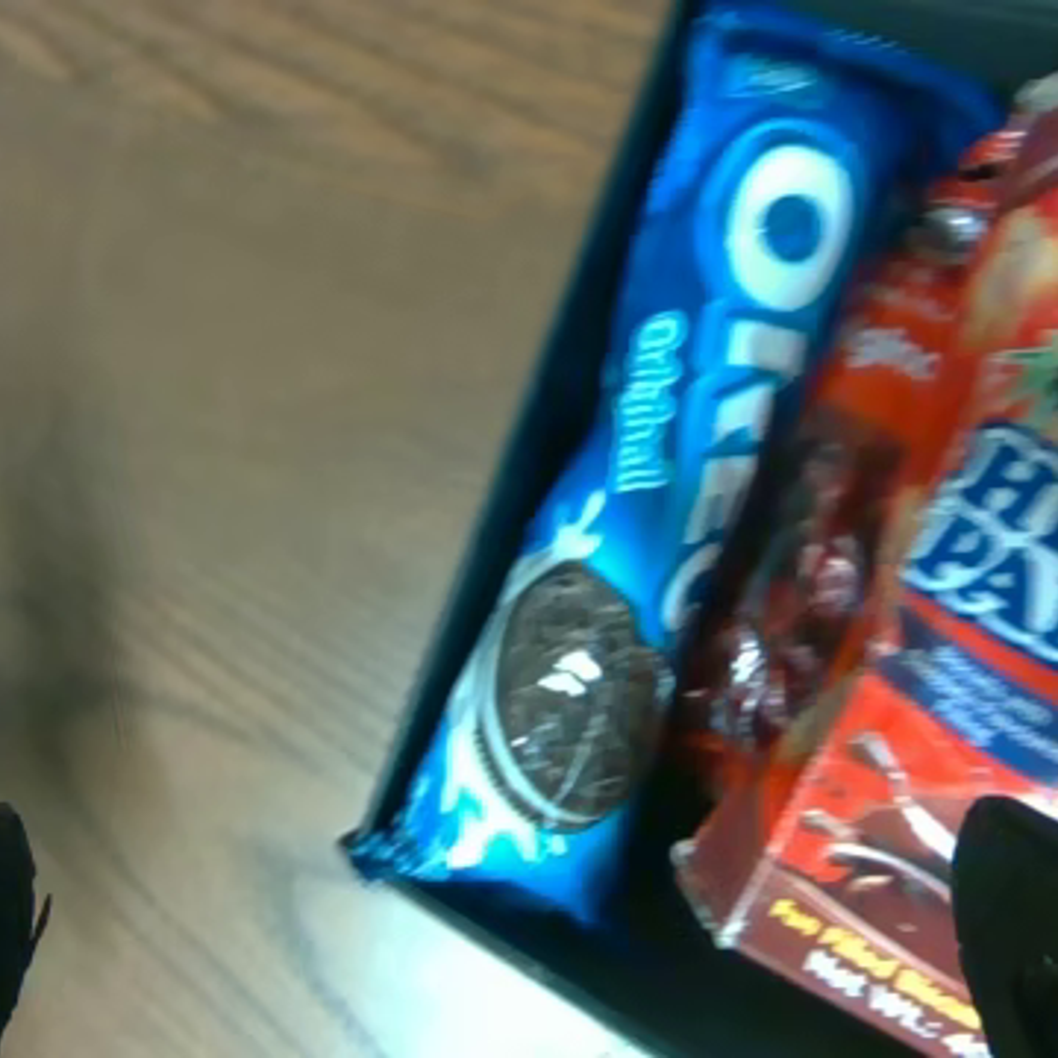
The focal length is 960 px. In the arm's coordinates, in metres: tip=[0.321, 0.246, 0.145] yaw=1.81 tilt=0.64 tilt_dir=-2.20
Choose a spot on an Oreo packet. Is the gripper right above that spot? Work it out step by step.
Oreo packet: at (824, 119)
Where the gripper would land: (694, 734)
Offset right in the picture ≈ 0.026 m
Offset up in the picture ≈ 0.104 m
Picture right, in the arm's axes = (cos(yaw), sin(yaw)) = (cos(1.81), sin(1.81)) = (-0.237, 0.972)
Picture up, in the arm's axes = (-sin(yaw), cos(yaw)) = (-0.972, -0.237)
Move = offset right · picture right + offset up · picture up = 0.026 · (-0.237, 0.972) + 0.104 · (-0.972, -0.237) = (-0.107, 0.001) m
New position = tip + move = (0.321, 0.246) + (-0.107, 0.001) = (0.214, 0.247) m
Distance to move = √((-0.107)² + 0.001²) = 0.107 m
Lined up (within 0.02 m)? 0.107 ≥ 0.02, so no
